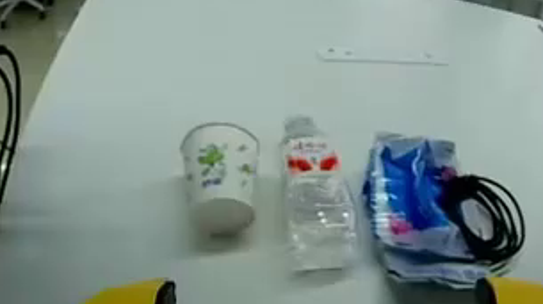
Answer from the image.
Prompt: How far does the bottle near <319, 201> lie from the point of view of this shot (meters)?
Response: ~0.314 meters

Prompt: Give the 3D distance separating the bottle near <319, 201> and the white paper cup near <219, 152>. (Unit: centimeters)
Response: ~9.4 centimeters

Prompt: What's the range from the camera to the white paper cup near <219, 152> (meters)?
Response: ~0.307 meters

